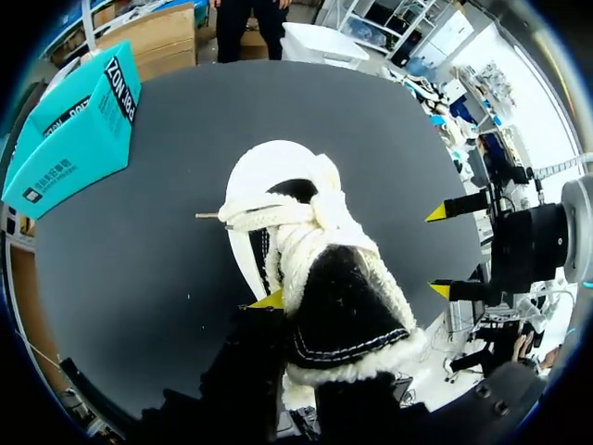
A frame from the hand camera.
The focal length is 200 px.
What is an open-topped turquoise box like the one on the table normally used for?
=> It is normally used for holding or storing items.
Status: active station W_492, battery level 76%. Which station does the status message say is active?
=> W_492
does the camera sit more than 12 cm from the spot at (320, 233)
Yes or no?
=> No.
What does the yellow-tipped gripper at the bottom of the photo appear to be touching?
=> It appears to be touching the black item with fluffy cream trim.
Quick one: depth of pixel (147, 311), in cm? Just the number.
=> 18.4
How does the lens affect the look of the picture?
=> The wide-angle lens bends the scene and leaves dark, rounded corners.
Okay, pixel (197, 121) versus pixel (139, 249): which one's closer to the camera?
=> pixel (139, 249)
